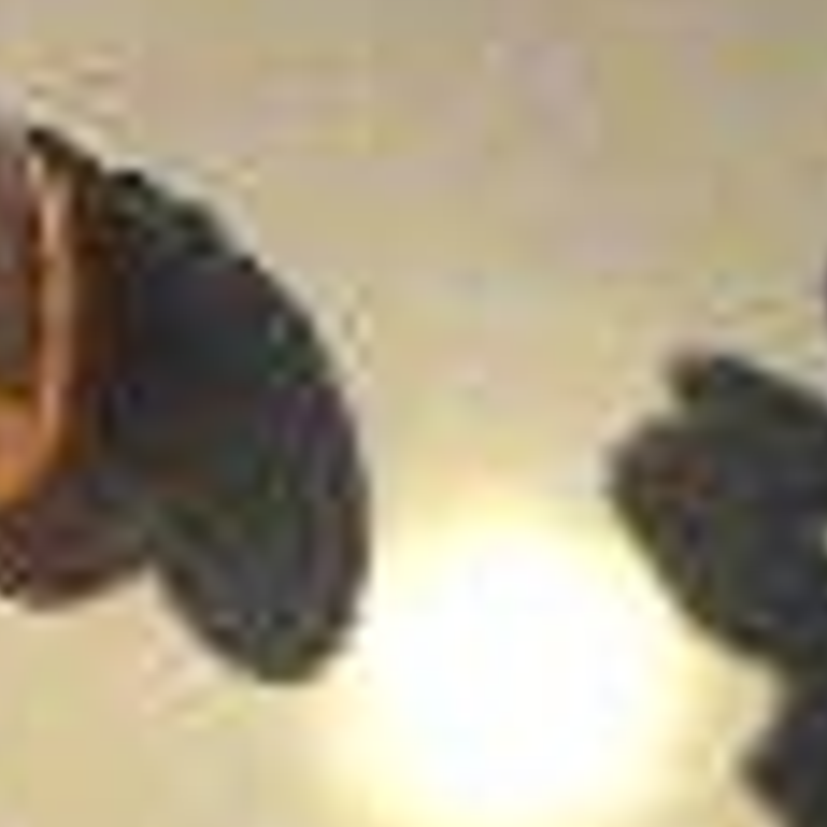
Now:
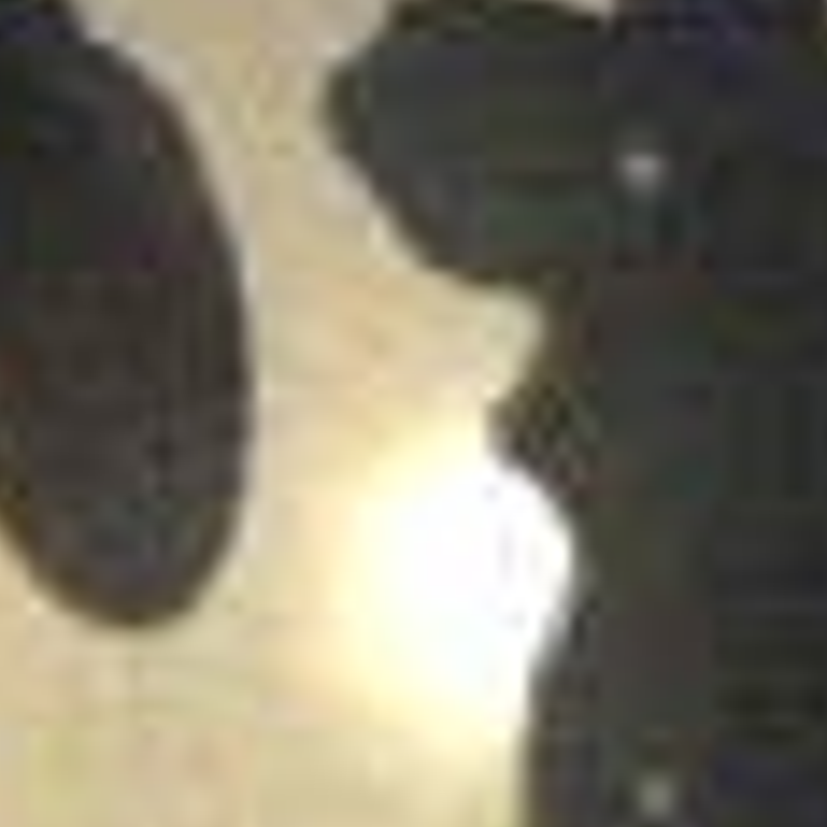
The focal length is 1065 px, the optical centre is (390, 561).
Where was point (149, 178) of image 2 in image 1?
[277, 358]
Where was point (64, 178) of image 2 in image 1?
[199, 349]
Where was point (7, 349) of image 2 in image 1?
[161, 484]
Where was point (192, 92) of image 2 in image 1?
[315, 297]
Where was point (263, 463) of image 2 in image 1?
[384, 575]
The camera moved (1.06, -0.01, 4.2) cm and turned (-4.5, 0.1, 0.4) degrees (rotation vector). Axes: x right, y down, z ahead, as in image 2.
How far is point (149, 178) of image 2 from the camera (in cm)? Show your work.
In image 1: (277, 358)
Lens distortion: too large to triangulate
Estimated depth ≈ 11.0 cm
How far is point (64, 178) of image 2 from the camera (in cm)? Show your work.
In image 1: (199, 349)
Lens distortion: too large to triangulate
Estimated depth ≈ 11.5 cm
